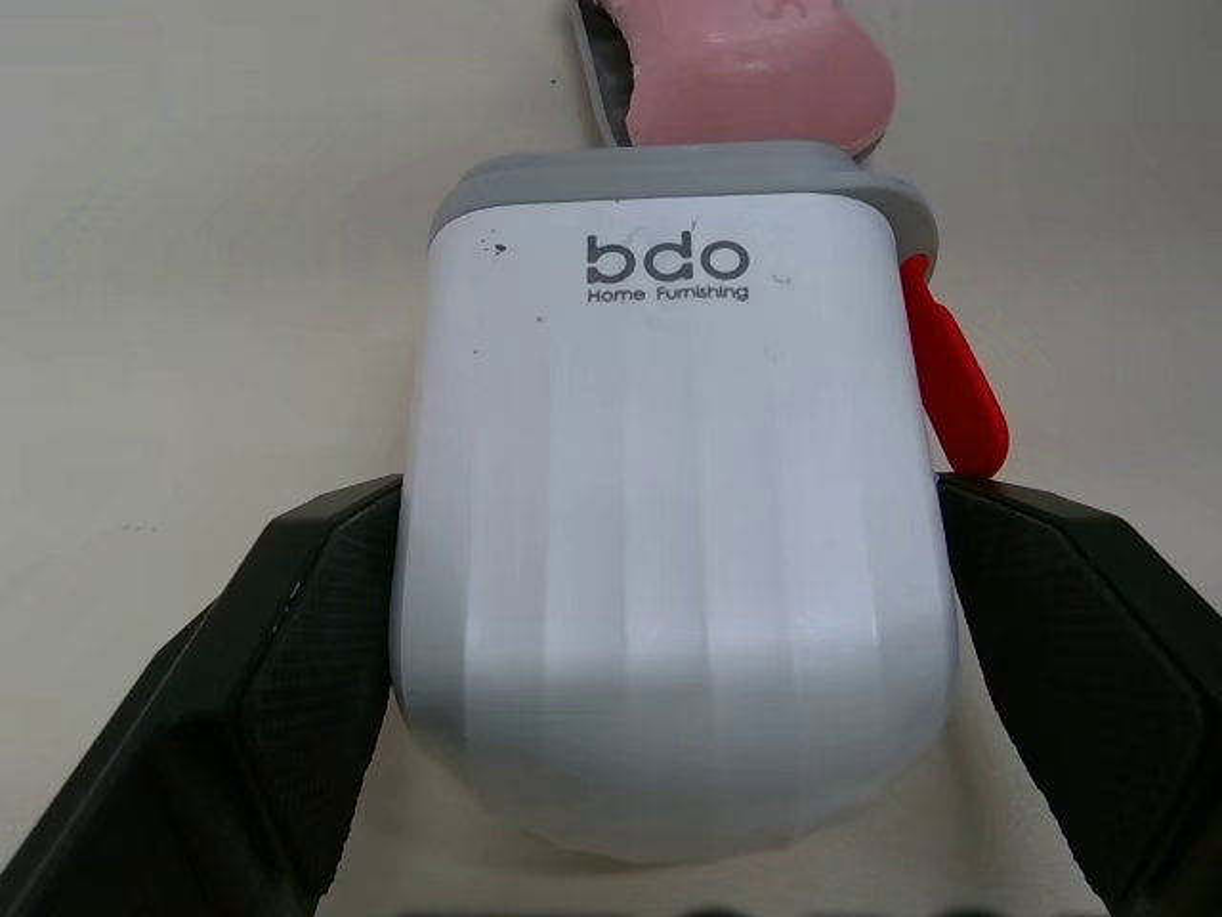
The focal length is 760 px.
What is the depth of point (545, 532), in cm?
7.5
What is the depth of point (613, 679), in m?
0.069
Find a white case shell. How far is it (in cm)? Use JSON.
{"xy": [673, 635], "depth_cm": 6.9}
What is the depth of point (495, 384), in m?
0.085
